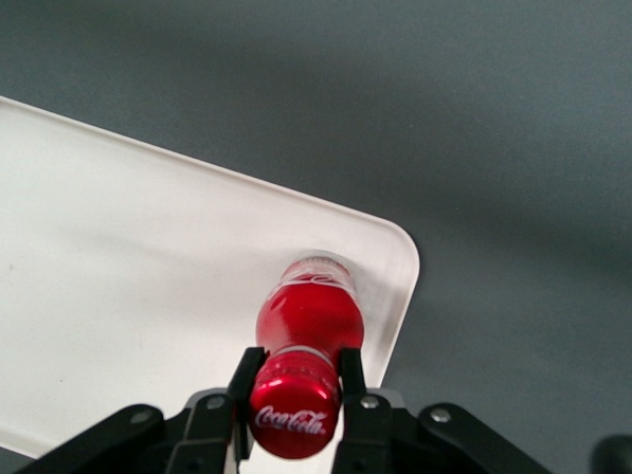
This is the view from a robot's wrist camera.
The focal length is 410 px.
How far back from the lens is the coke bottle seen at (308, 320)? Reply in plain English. Approximately 16.2 cm.
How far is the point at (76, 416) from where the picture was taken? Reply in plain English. Estimated at 33.5 cm.
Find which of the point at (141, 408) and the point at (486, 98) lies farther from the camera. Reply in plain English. The point at (486, 98) is the more distant one.
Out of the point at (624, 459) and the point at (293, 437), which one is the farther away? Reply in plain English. The point at (624, 459) is the more distant one.
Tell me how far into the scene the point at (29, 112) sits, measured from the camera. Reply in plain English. 31.9 cm.
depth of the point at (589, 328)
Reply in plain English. About 30.4 cm.
